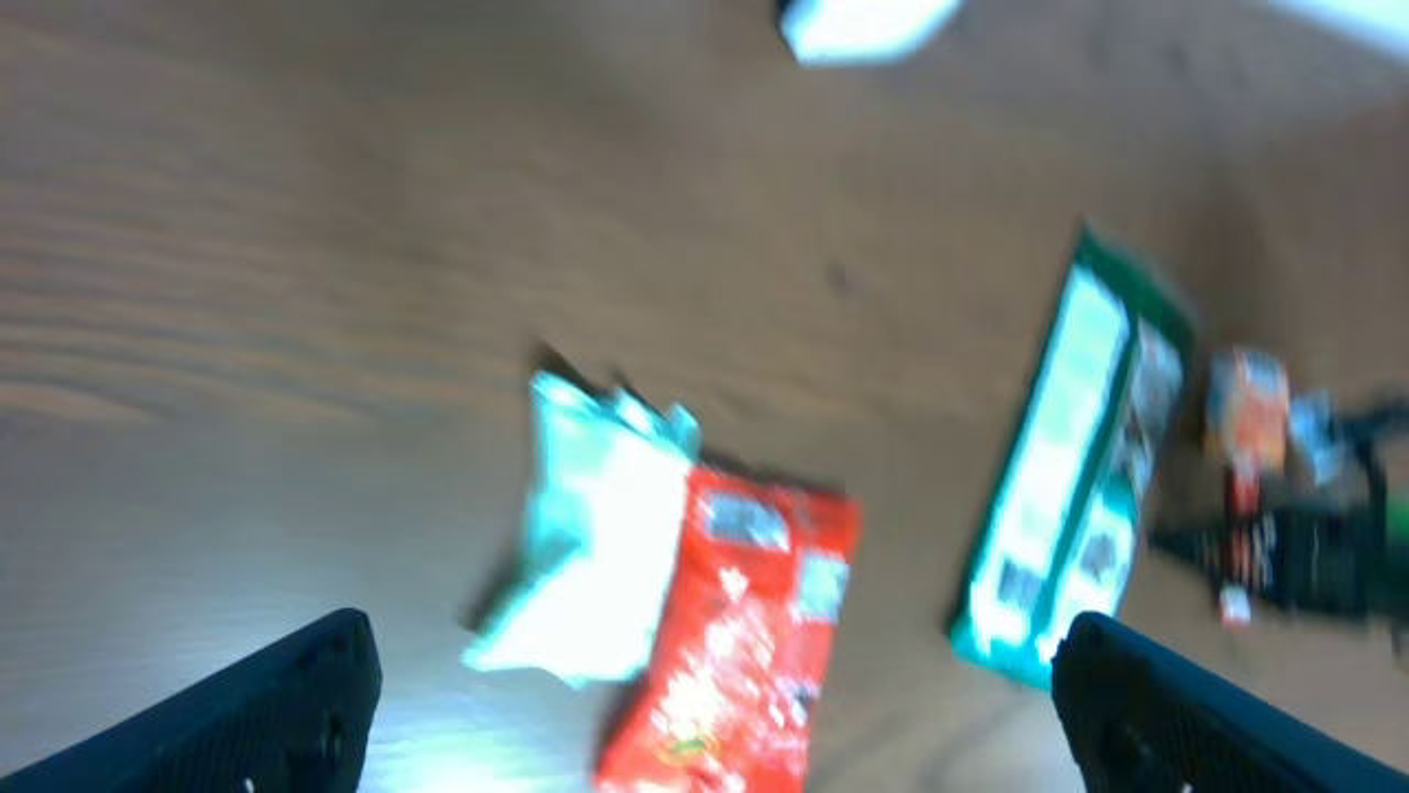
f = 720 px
(1) What's the end-to-end length of the mint-green packet at (1049, 565)? I need it in mm.
Solution: 307 mm.
(2) How far away from the viewer does the mint-green packet at (1049, 565) sit? I need it in mm.
Solution: 461 mm.
(3) what depth is the red packet at (716, 728) at
I need it in mm.
Solution: 342 mm.
